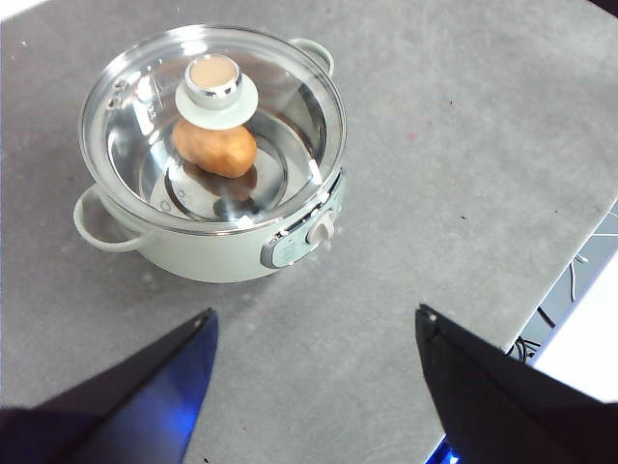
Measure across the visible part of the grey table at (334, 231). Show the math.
Physical span: about 69.4 cm
Edge pixels: (6, 231), (591, 231)
Apparent span = 591 - 6 = 585 px
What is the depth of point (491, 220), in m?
0.550
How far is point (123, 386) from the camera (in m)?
0.085
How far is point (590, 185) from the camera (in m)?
0.588
